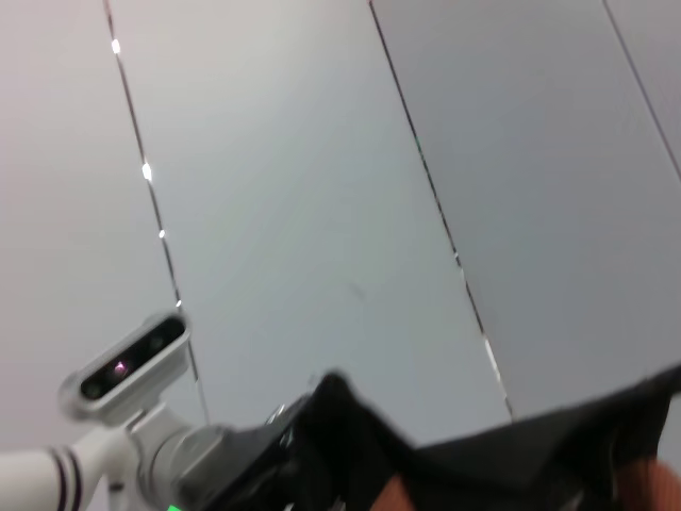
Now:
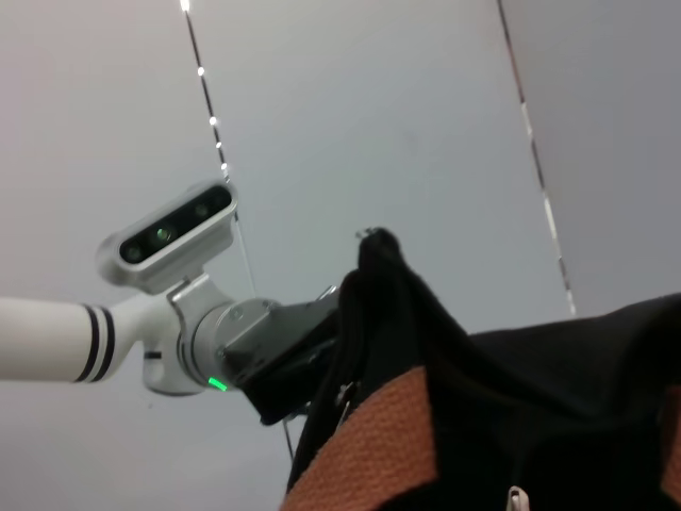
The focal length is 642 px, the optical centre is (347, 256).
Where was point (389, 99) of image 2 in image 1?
[337, 253]
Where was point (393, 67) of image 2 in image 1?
[338, 226]
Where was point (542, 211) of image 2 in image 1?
[482, 350]
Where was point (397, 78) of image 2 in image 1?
[342, 235]
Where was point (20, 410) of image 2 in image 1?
out of view
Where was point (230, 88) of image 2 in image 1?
[190, 249]
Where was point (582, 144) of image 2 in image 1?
[511, 288]
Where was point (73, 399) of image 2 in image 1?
out of view
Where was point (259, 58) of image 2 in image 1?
[216, 221]
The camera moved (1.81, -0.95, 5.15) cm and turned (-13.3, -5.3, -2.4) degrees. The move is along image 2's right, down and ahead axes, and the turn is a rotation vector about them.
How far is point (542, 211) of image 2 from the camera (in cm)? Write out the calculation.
Match in image 1: (482, 350)
Lens distortion: small
Without the rotation = (482, 350) rotated by (13.3, 5.3, 2.4) degrees = (543, 207)
Shift in y = 207 - 211 = -4 px, too small to triangulate
Depth: about 87.3 cm
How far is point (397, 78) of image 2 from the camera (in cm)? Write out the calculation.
Match in image 1: (342, 235)
Lens distortion: small
Without the rotation = (342, 235) rotated by (13.3, 5.3, 2.4) degrees = (407, 83)
Shift in x = 407 - 397 = 10 px
Pixels from centre = 407 - 347 = 60 px
Depth = (focal length * move right - pixels from centre * move ahead) / shift = (642 * 1.81 - 60 * 5.15) / 10 = (1162.02 - 309) / 10 = 853.02 / 10 = 85.3 cm
